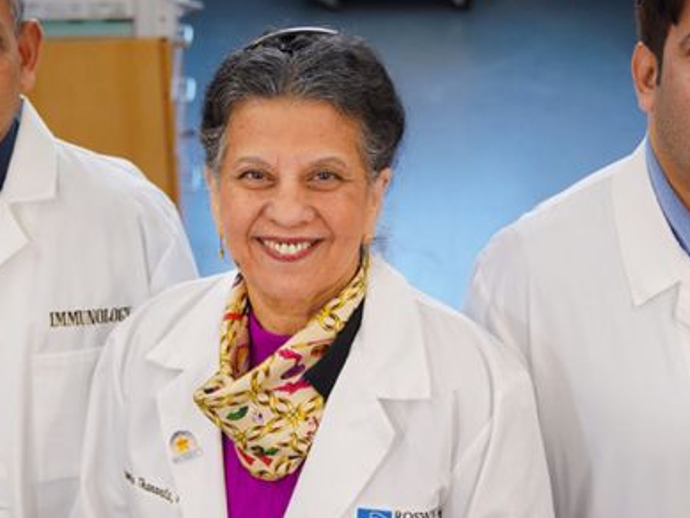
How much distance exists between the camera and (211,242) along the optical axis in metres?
4.91

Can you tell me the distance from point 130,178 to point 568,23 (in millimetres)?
4037

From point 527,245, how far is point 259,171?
15.7 inches

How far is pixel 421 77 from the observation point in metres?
5.76

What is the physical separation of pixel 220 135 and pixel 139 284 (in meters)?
0.42

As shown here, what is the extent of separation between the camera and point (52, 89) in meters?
4.28

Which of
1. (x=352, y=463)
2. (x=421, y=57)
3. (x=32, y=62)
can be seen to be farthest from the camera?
(x=421, y=57)

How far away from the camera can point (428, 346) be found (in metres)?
1.85

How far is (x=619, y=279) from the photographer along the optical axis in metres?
2.01

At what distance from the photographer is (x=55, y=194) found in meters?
2.17

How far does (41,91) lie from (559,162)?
5.14ft

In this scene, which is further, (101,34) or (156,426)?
(101,34)

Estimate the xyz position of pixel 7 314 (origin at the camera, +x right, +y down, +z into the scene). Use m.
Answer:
(-0.37, 0.06, 2.13)

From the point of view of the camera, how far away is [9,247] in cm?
212

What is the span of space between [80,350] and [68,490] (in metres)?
0.16

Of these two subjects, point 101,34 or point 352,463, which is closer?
point 352,463

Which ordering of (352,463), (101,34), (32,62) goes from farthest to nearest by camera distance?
(101,34), (32,62), (352,463)

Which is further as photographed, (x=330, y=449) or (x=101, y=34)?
(x=101, y=34)

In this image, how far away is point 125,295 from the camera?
7.15 ft

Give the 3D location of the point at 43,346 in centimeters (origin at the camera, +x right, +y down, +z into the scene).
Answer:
(-34, 10, 213)

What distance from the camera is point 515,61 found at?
5860 mm

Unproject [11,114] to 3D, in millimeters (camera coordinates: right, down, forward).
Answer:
(-372, -161, 2147)

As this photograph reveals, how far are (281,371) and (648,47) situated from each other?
0.54 m
